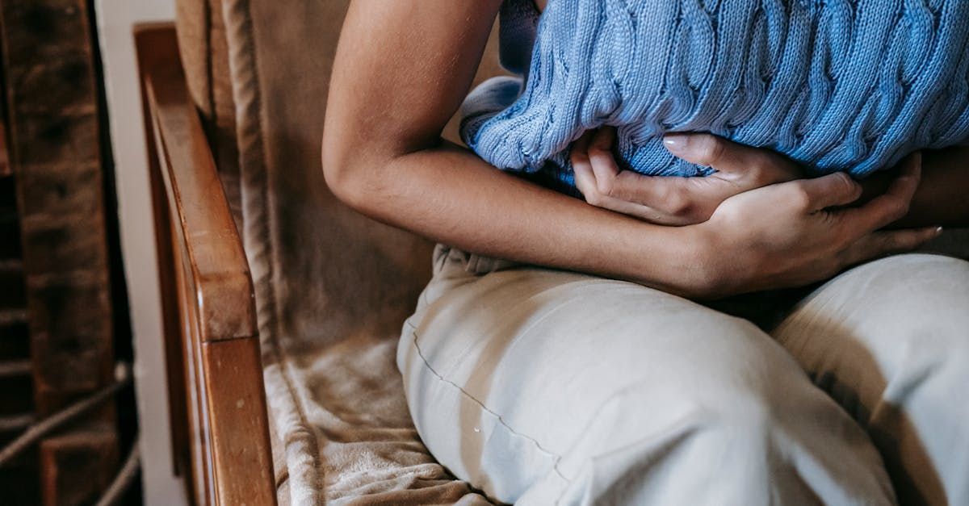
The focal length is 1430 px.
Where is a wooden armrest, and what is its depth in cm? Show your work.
Pixel: (200, 212)
Edge pixels: (161, 73), (237, 336)
Apparent size = sqrt((237 - 161)**2 + (336 - 73)**2) = 274 px
Actual size ~ 20.0 cm
Distance = focal length * actual size / apparent size = 1430 * 20.0 / 274 = 104.4 cm
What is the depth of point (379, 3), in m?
1.03
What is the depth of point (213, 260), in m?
0.95
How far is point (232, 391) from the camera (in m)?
0.93
